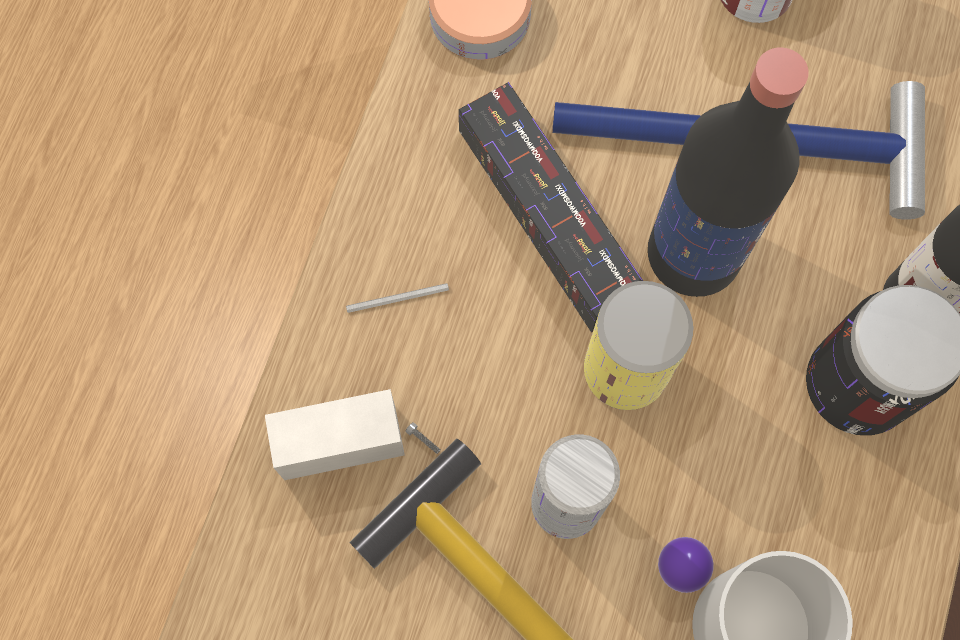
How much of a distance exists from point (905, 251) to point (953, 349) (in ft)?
0.57

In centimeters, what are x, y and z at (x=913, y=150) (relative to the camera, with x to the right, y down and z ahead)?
(34.5, -13.5, 100.4)

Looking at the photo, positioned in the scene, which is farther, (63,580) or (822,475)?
(63,580)

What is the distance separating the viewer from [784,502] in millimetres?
949

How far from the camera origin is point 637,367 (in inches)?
33.64

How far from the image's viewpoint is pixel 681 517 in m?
0.94

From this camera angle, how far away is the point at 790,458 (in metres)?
0.96

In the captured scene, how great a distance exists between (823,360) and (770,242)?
0.13m

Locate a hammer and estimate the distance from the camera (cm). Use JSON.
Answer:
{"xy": [810, 139], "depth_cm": 100.8}

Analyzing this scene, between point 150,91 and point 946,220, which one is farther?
point 150,91

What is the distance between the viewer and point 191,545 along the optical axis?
1702mm

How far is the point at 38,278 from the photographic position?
1811 mm

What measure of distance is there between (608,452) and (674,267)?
0.19m

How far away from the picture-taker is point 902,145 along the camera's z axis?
3.301ft

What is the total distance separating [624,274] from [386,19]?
109.6 centimetres

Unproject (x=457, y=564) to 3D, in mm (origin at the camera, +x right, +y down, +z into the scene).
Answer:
(-16, 177, 915)

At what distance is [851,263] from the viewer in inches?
39.53

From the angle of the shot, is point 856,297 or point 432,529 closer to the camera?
point 432,529
